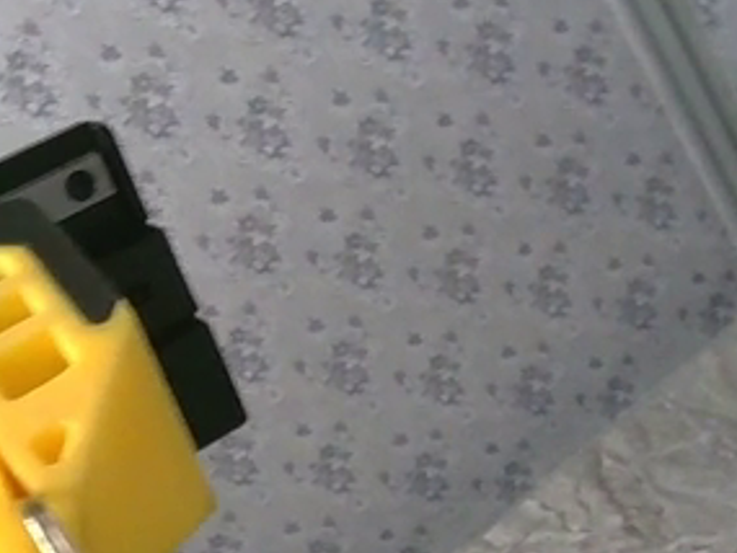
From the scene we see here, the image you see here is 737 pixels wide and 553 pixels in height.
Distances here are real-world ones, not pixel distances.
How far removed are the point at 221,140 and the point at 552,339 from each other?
1.100ft

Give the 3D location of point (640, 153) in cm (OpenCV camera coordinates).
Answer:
(21.6, -9.9, 87.5)

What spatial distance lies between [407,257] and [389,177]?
0.218 feet

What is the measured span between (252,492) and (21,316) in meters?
0.692

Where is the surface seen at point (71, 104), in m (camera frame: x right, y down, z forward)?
(-0.208, -0.121, 0.693)

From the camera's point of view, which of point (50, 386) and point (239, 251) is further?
point (239, 251)

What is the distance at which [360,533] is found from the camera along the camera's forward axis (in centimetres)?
85.8

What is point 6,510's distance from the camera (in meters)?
0.109

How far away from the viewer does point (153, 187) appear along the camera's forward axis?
72.8 centimetres

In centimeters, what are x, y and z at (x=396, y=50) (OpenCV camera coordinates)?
(1.8, -16.8, 77.7)

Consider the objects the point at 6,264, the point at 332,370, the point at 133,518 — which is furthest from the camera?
the point at 332,370

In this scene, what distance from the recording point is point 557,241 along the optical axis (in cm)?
86.6

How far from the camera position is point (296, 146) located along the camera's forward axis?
0.763m

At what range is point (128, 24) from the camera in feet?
2.287

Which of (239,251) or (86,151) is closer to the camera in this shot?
(86,151)

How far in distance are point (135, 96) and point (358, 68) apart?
168 mm

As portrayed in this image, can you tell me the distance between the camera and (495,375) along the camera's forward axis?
872mm

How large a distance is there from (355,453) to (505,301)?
17.6 centimetres

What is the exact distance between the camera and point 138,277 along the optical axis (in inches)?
7.56

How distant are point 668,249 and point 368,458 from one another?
31.1 centimetres

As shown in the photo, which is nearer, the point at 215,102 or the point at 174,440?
the point at 174,440

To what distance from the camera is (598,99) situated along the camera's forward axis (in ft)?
2.788

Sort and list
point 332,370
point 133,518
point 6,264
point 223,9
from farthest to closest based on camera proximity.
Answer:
point 332,370 → point 223,9 → point 6,264 → point 133,518
